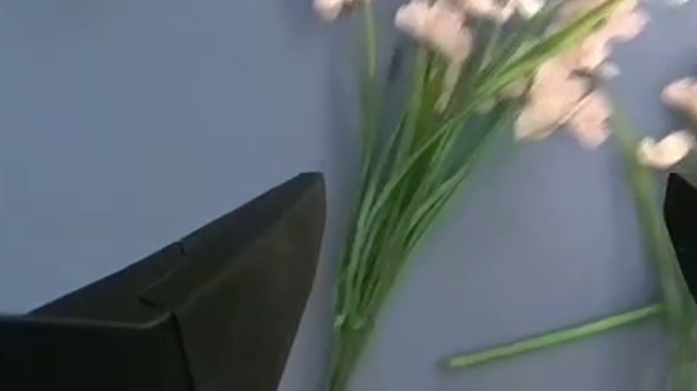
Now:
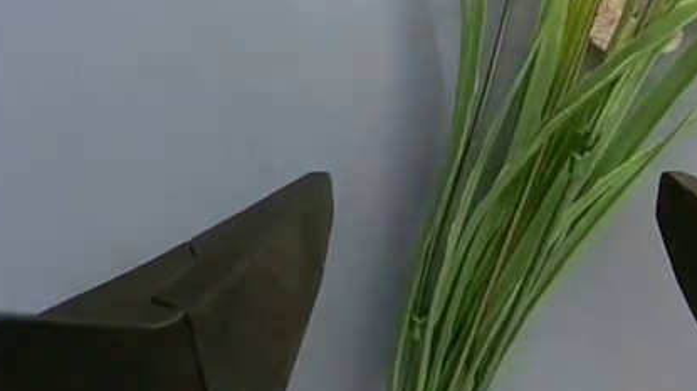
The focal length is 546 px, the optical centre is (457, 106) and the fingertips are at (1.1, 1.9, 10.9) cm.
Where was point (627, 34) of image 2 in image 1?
[454, 103]
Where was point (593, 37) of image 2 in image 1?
[437, 105]
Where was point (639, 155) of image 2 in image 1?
[461, 171]
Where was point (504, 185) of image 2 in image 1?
[388, 192]
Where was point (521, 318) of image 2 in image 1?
[398, 268]
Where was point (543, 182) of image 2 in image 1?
[409, 190]
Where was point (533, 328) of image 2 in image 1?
[410, 272]
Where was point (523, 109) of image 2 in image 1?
[399, 148]
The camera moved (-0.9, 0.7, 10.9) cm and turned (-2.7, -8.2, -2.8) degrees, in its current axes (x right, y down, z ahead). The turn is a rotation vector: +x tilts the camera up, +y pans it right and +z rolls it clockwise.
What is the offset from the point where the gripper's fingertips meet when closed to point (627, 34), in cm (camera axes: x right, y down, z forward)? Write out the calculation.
Same point in image 1: (454, 103)
Lens distortion: small
With the camera's turn undone = (454, 103) rotated by (2.7, 8.2, 2.8) degrees = (533, 79)
Disparity in x = 533 − 627 = -94 px
Pixels from centre = 533 − 457 = 76 px
Depth = (focal length × move right − pixels from centre × move ahead) / disparity = (546 × (-0.9) − 76 × 10.9) / (-94) = (-491.4 − 828.4) / (-94) = -1319.8 / (-94) = 14.0 cm
Right of the camera = (x − centre x) × depth / focal length = (627 − 457) × 14.0 / 546 = 4.4 cm
Down from the camera = (y − centre y) × depth / focal length = (34 − 106) × 14.0 / 546 = -1.8 cm
From the fingertips = (right, down, depth) − fingertips = (4.4, -1.8, 14.0) − (1.1, 1.9, 10.9) = (3.3, -3.7, 3.1) cm
Between the fingers? no
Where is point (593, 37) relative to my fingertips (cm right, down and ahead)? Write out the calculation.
Same point in image 1: (437, 105)
Lens distortion: small
With the camera's turn undone = (437, 105) rotated by (2.7, 8.2, 2.8) degrees = (516, 80)
Disparity in x = 516 − 593 = -77 px
Pixels from centre = 516 − 457 = 59 px
Depth = (focal length × move right − pixels from centre × move ahead) / disparity = (546 × (-0.9) − 59 × 10.9) / (-77) = (-491.4 − 643.1) / (-77) = -1134.5 / (-77) = 14.7 cm
Right of the camera = (x − centre x) × depth / focal length = (593 − 457) × 14.7 / 546 = 3.7 cm
Down from the camera = (y − centre y) × depth / focal length = (37 − 106) × 14.7 / 546 = -1.9 cm
From the fingertips = (right, down, depth) − fingertips = (3.7, -1.9, 14.7) − (1.1, 1.9, 10.9) = (2.6, -3.8, 3.8) cm
Between the fingers? no
